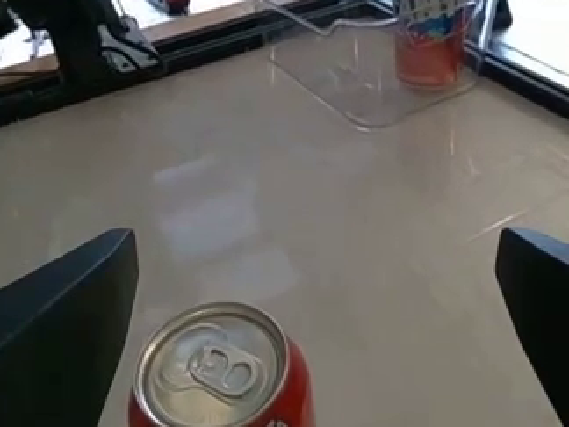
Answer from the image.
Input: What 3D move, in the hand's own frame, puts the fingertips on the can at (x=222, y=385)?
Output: left: 2.7 cm; down: 8.5 cm; forward: 5.6 cm
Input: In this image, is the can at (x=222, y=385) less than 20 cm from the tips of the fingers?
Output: yes
